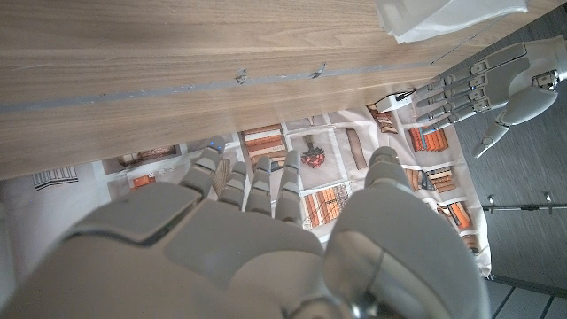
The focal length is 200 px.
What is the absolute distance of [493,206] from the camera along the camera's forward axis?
1.594 m

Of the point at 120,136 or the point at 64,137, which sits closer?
the point at 64,137

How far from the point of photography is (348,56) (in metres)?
0.387

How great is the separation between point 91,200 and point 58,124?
25.4 cm

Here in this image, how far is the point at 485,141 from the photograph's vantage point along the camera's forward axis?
0.348m

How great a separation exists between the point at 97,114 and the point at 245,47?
245 mm

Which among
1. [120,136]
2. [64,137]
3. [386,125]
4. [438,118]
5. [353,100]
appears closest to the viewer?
[64,137]

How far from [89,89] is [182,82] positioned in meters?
0.106

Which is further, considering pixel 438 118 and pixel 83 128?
pixel 438 118

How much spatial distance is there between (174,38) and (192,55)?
3.2 cm

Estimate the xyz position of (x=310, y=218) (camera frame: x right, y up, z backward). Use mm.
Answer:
(78, -161, -659)

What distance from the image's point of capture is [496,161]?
1.516 metres

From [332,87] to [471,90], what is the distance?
27.7 cm

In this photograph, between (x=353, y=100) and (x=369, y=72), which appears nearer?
(x=369, y=72)

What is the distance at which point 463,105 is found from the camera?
15.32 inches

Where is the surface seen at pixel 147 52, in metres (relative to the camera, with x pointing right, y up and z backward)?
(-0.158, 0.119, -0.223)

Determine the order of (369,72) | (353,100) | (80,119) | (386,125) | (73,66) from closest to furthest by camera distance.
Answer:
(73,66)
(80,119)
(369,72)
(353,100)
(386,125)

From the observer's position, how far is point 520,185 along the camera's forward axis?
143.3 cm

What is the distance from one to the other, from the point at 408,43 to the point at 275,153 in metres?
0.429

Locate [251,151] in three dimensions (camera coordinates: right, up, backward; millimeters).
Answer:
(-114, 45, -625)

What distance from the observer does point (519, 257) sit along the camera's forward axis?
155.0 centimetres

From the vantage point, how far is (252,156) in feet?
2.050

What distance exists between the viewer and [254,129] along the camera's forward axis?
64.0cm
